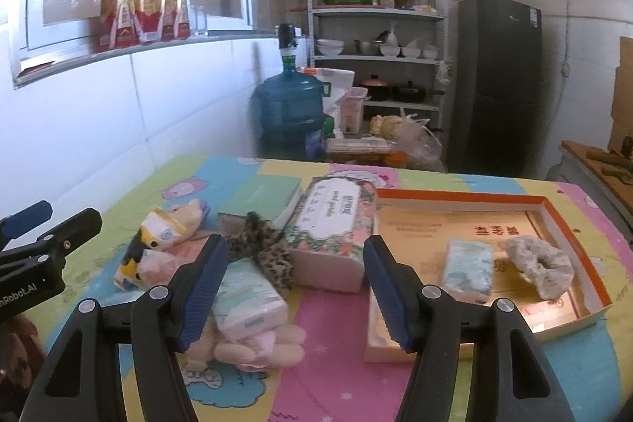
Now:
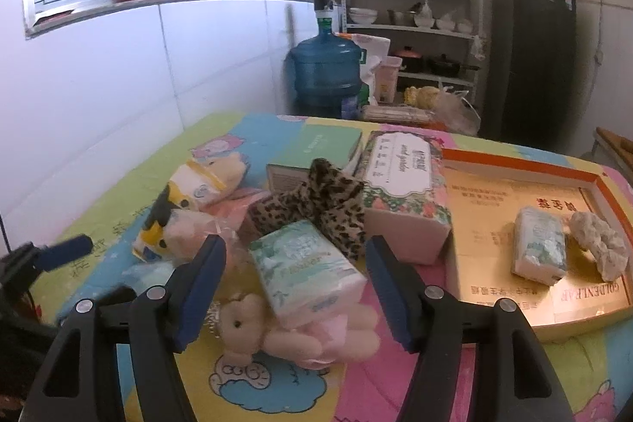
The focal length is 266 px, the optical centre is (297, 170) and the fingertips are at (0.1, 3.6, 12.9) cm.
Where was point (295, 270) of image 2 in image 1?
[232, 297]
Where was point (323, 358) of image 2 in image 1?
[255, 364]
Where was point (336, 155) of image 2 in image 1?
[273, 205]
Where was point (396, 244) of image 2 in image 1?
[320, 277]
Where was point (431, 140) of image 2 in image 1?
[364, 183]
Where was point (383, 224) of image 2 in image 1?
[307, 262]
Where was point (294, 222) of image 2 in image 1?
[238, 260]
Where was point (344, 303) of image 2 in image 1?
[271, 323]
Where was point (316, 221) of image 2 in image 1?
[255, 259]
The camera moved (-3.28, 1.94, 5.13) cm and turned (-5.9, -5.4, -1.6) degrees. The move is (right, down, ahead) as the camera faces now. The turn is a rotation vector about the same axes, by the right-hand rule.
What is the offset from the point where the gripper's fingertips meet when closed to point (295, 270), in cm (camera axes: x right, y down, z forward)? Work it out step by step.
In image 1: (232, 297)
Lens distortion: too large to triangulate
Depth ≈ 14.9 cm
Right of the camera ≈ -0.2 cm
Down from the camera ≈ 5.9 cm
From the fingertips = (right, down, depth) - fingertips = (-0.2, 5.9, 14.9) - (0.1, 3.6, 12.9) = (-0.3, 2.3, 2.0) cm
Between the fingers? no
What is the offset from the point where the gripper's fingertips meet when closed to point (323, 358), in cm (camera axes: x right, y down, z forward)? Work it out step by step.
In image 1: (255, 364)
Lens distortion: too large to triangulate
Depth ≈ 12.1 cm
Right of the camera ≈ 1.4 cm
Down from the camera ≈ 10.6 cm
From the fingertips = (right, down, depth) - fingertips = (1.4, 10.6, 12.1) - (0.1, 3.6, 12.9) = (1.3, 7.0, -0.8) cm
Between the fingers? no
